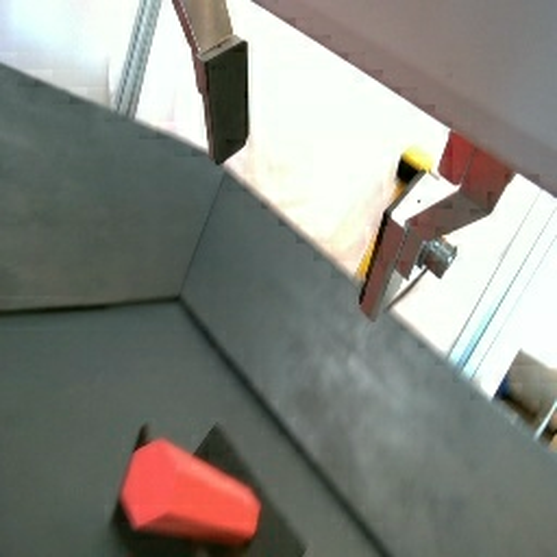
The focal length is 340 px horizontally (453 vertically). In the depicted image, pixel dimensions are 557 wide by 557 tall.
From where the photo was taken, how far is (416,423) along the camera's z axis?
430 millimetres

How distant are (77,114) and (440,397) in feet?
1.787

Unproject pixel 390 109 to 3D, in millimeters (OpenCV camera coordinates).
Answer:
(202, -219, 577)

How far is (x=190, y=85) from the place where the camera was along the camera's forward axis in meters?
0.829

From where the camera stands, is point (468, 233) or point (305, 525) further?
point (468, 233)

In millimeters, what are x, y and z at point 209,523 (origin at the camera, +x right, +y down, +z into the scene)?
(-39, 115, 215)

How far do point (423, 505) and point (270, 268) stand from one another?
12.48 inches

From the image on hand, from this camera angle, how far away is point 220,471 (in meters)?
0.321

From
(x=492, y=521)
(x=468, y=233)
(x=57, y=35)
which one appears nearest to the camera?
(x=492, y=521)

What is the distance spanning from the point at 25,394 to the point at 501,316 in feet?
1.879

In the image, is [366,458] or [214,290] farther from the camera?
[214,290]

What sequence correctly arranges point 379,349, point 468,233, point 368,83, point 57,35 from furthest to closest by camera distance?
point 57,35 > point 368,83 > point 468,233 > point 379,349

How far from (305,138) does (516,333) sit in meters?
0.425

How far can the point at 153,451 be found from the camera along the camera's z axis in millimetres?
184

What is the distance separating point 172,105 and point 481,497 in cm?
86.2

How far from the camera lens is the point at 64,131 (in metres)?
0.417

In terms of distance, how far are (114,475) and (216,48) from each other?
0.278 metres

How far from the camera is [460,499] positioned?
390 millimetres

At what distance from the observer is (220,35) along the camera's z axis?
0.408 feet

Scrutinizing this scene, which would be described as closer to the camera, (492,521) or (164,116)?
(492,521)

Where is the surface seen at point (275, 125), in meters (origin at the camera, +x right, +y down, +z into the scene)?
(0.007, -0.237, 0.690)

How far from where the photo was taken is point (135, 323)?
1.487 ft

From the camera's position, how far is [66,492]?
263 mm
